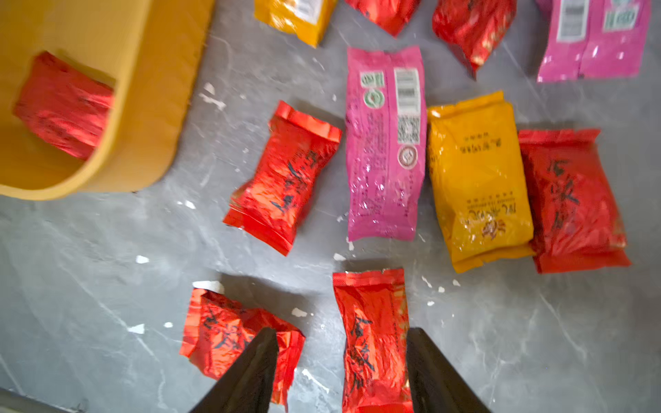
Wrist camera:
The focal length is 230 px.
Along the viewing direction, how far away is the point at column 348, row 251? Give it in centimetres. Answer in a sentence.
In camera coordinates, the point at column 348, row 251 has a depth of 19.2 centimetres.

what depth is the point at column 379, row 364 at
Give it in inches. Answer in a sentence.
The point at column 379, row 364 lies at roughly 6.3 inches from the camera.

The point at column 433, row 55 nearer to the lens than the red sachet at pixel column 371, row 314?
No.

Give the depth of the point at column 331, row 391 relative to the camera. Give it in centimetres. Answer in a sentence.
From where the picture was taken, the point at column 331, row 391 is about 19.0 centimetres away.

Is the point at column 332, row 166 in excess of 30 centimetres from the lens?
No.

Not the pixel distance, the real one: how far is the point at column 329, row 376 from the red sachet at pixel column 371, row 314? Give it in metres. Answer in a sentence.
The straight-line distance between the point at column 329, row 376 and the red sachet at pixel column 371, row 314 is 0.071 metres.

